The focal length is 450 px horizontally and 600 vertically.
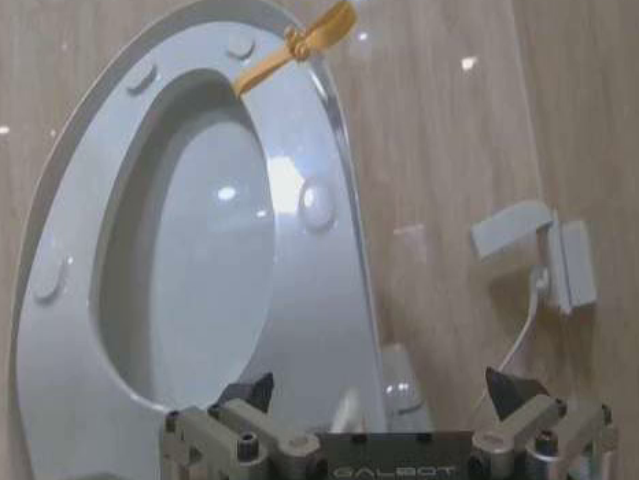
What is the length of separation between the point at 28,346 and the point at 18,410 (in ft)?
0.155

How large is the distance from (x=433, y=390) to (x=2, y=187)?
854 millimetres

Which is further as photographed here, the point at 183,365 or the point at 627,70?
the point at 183,365

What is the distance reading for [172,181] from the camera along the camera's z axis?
562mm

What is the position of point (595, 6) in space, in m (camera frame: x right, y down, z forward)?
(0.294, -0.187, 0.444)

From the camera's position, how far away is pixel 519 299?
2.268 ft

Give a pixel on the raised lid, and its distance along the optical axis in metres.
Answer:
[66,176], 0.559 metres

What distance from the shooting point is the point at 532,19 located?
0.642 metres

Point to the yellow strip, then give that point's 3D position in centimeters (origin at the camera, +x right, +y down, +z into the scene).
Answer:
(294,45), at (-2.7, -16.4, 50.7)

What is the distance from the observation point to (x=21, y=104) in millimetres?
918

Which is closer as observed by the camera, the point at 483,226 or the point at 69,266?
the point at 69,266

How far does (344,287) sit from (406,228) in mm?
379

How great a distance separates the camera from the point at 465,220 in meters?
0.718

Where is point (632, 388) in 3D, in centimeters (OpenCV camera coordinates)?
(34.6, 12.3, 45.1)

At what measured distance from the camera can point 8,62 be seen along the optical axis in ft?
3.069

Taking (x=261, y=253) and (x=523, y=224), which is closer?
(x=261, y=253)

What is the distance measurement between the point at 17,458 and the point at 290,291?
0.298 m

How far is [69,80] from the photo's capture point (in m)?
0.901

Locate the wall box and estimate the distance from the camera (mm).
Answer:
(551, 248), 569 mm

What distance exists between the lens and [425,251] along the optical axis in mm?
733
